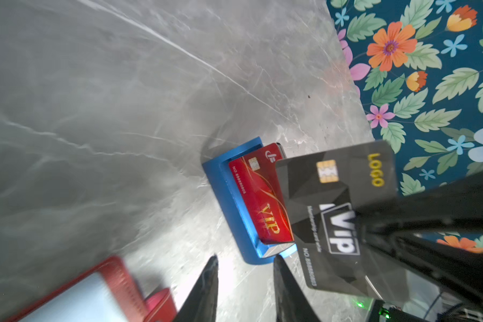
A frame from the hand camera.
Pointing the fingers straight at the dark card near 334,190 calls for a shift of 0.04m to the right and 0.03m up.
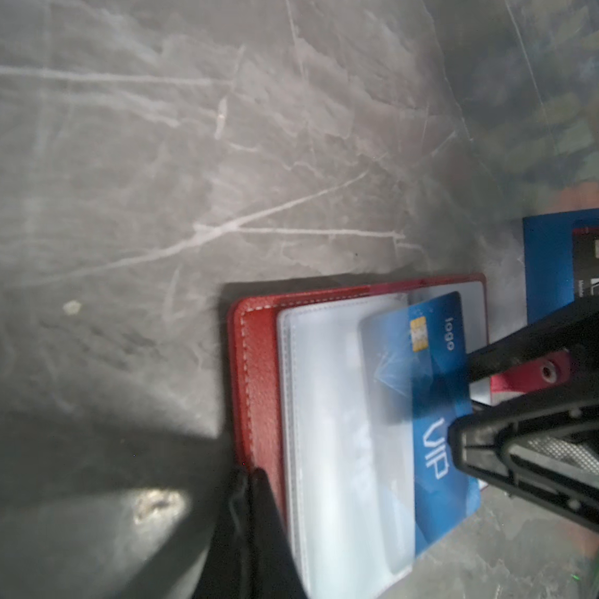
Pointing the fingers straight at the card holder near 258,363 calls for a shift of 0.00m to the left and 0.03m up.
